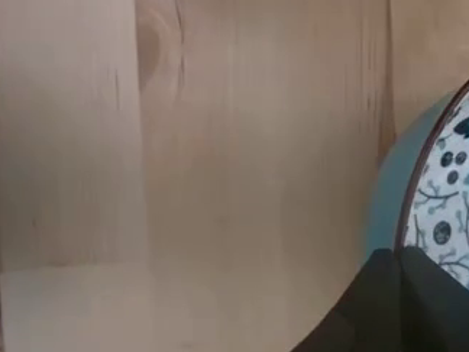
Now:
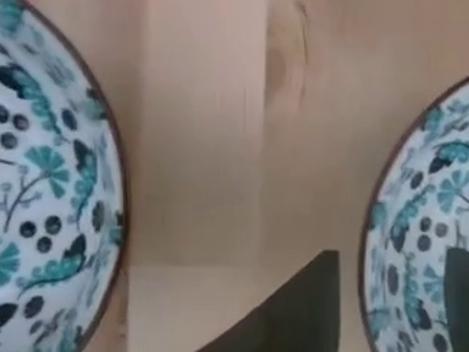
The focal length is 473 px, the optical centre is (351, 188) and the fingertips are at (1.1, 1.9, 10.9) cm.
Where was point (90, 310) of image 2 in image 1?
out of view
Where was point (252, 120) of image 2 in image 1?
[127, 108]
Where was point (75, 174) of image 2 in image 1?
out of view
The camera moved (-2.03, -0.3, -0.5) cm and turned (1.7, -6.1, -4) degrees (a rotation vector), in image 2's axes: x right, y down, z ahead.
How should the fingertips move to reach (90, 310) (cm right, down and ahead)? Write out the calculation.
In image 1: out of view, so can't triangulate
Depth ≈ 11.4 cm
Right of the camera = (x − centre x) × depth / focal length = (90 − 351) × 11.4 / 473 = -6.3 cm
Down from the camera = (y − centre y) × depth / focal length = (310 − 188) × 11.4 / 473 = 2.9 cm
From the fingertips = (right, down, depth) − fingertips = (-6.3, 2.9, 11.4) − (1.1, 1.9, 10.9) = (-7.4, 1.0, 0.5) cm
Between the fingers? no
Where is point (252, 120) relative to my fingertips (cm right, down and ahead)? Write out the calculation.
In image 1: (127, 108)
Lens distortion: small
With the camera's turn undone = (127, 108) rotated by (-1.7, 6.1, 4) degrees = (192, 112)
Disparity in x = 192 − 252 = -60 px
Pixels from centre = 192 − 351 = -159 px
Depth = (focal length × move right − pixels from centre × move ahead) / disparity = (473 × (-2.03) − (-159) × (-0.5)) / (-60) = (-960.19 − 79.5) / (-60) = -1039.69 / (-60) = 17.3 cm
Right of the camera = (x − centre x) × depth / focal length = (252 − 351) × 17.3 / 473 = -3.6 cm
Down from the camera = (y − centre y) × depth / focal length = (120 − 188) × 17.3 / 473 = -2.5 cm
From the fingertips = (right, down, depth) − fingertips = (-3.6, -2.5, 17.3) − (1.1, 1.9, 10.9) = (-4.7, -4.4, 6.4) cm
Between the fingers? no
